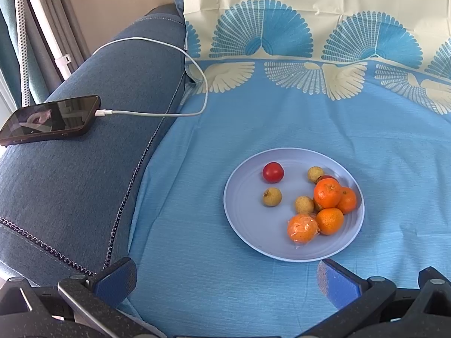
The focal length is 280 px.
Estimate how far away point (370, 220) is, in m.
0.357
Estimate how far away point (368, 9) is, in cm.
50.6
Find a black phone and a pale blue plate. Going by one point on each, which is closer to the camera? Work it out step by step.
Black phone: pixel (50, 119), depth ≈ 30.5 cm
Pale blue plate: pixel (247, 220), depth ≈ 37.4 cm
Depths: 30.5 < 37.4
Closer to the camera: black phone
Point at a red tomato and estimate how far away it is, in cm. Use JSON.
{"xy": [273, 172], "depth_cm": 40.4}
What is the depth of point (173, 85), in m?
0.551
